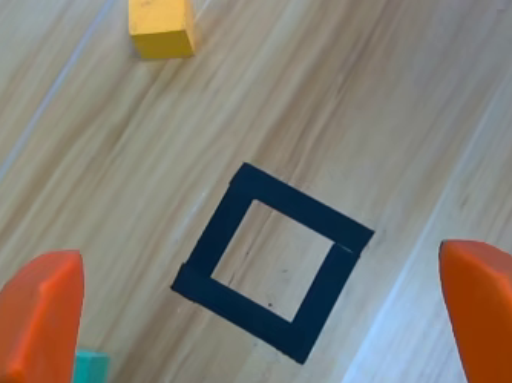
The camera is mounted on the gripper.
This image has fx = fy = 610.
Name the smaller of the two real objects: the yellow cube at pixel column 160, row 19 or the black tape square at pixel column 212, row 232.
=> The yellow cube.
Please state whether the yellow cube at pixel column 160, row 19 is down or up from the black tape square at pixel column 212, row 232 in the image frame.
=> Up.
